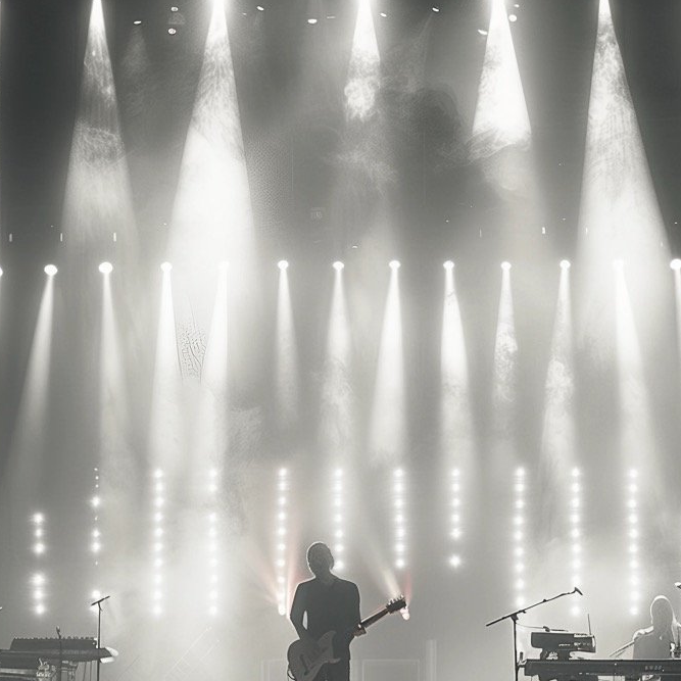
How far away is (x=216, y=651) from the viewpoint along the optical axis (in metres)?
15.6

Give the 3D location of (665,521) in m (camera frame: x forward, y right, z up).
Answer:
(15.38, 3.65, -2.04)

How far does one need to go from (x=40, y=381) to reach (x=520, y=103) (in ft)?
20.5

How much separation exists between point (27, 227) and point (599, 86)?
644 centimetres

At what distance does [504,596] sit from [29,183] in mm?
7235

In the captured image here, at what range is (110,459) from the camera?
15740 millimetres

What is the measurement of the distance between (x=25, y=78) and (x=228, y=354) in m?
3.92

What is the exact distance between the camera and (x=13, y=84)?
14457 millimetres

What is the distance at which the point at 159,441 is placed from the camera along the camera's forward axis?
52.4ft

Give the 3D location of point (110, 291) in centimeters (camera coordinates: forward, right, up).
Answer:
(1585, -268, 57)

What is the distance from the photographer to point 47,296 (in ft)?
51.3

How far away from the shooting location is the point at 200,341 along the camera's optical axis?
16034 mm

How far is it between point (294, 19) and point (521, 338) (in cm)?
454

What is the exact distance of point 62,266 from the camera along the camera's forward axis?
15.6 metres

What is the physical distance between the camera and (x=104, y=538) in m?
15.6

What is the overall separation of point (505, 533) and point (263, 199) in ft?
15.8

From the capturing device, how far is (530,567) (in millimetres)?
15819

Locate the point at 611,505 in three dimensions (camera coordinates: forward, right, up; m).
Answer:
(15.62, 3.09, -1.90)
